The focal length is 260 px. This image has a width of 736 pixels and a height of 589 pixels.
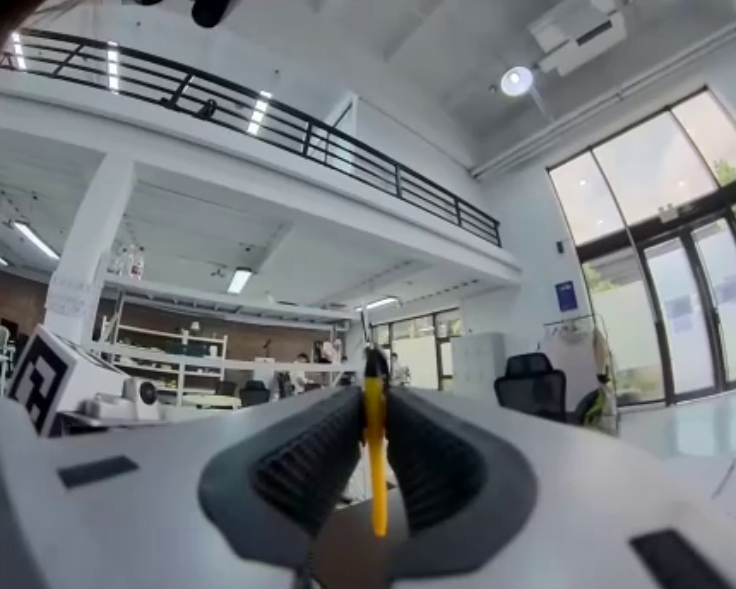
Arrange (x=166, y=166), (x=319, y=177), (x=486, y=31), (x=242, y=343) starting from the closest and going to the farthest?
(x=166, y=166) < (x=319, y=177) < (x=486, y=31) < (x=242, y=343)

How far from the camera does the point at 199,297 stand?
61.81 inches

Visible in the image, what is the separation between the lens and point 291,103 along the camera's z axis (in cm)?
419.2

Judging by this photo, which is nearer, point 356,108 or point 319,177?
point 319,177

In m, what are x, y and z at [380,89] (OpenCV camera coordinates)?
(0.181, -3.158, 3.240)

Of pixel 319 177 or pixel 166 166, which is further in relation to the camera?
pixel 319 177

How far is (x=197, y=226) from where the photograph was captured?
8.154 ft

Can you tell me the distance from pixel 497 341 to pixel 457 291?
133.9cm

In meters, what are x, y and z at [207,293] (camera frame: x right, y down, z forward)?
(-1.069, 0.021, 1.591)

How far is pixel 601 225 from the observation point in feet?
10.118

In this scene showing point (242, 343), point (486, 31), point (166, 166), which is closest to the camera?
point (166, 166)

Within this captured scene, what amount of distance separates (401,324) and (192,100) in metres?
5.806

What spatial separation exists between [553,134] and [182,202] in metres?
5.399

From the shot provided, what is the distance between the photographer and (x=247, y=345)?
601.8 cm

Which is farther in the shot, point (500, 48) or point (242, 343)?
point (242, 343)

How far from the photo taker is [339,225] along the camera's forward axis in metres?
2.170

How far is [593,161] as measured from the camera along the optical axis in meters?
3.147

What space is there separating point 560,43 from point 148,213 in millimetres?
5748

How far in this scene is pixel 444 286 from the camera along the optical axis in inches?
193.95

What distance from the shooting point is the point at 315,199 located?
2.033 metres

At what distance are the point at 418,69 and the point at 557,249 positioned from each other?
12.790ft

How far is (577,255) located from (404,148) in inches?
127.70

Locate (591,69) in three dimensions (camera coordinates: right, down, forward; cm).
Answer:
(401.1, -382.1, 256.0)
